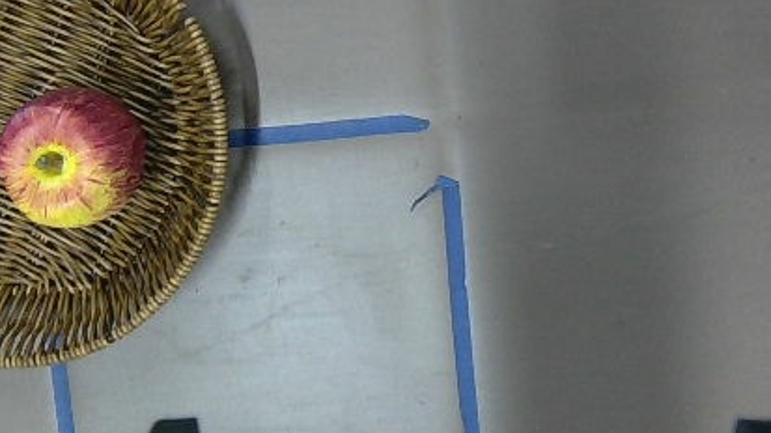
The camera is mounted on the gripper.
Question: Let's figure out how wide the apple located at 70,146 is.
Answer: roughly 7.0 cm

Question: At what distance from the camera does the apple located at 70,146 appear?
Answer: roughly 41.7 cm

